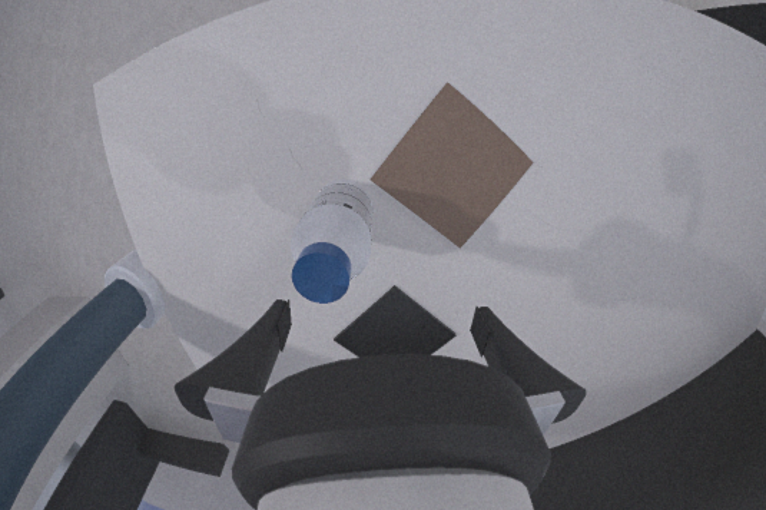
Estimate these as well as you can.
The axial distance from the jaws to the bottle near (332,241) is 37 mm.
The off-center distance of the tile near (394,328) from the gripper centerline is 19 mm to the right.
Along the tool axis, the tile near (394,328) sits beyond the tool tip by 137 mm.
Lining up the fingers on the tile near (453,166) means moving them 62 mm to the right and 48 mm up.
